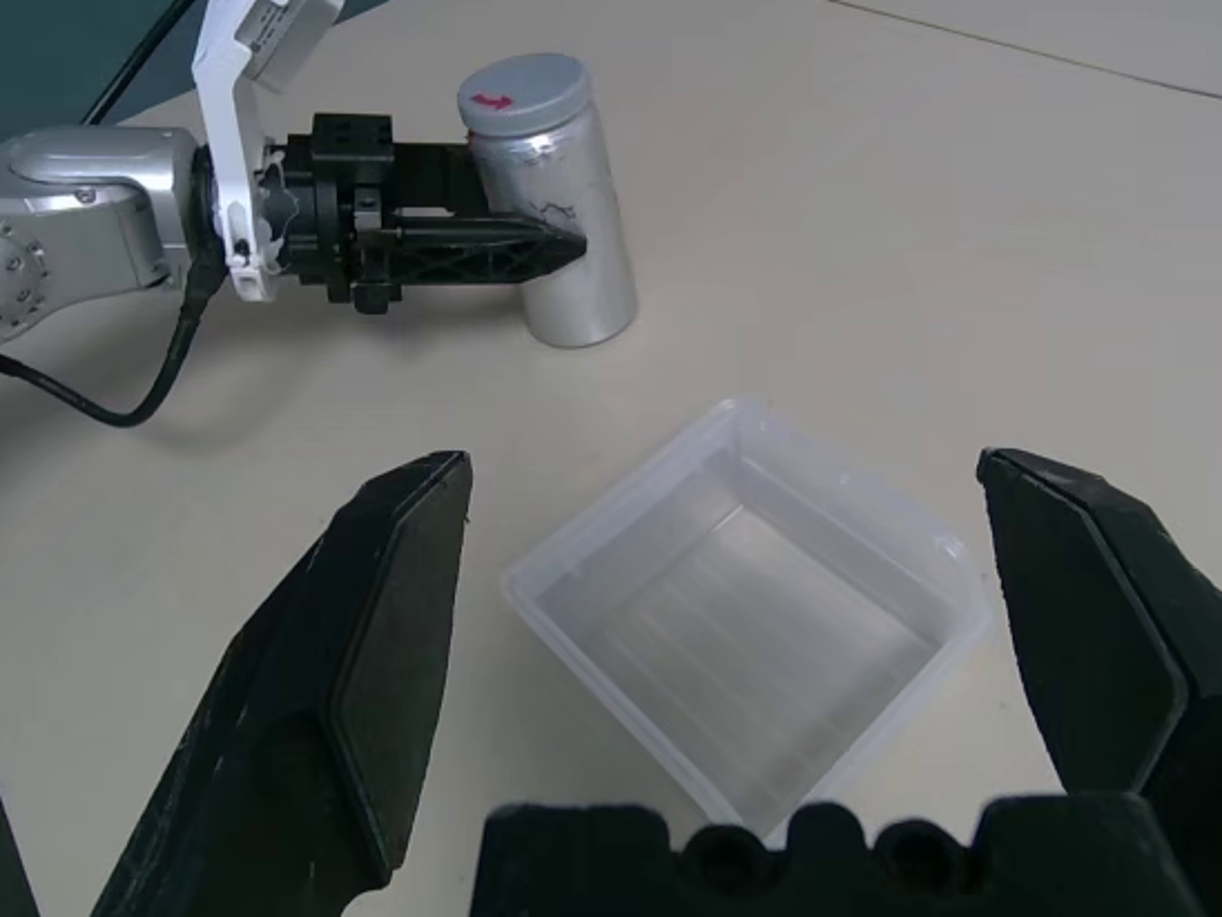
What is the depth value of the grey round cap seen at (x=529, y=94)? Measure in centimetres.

32.5

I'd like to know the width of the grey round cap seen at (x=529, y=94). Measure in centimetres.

5.0

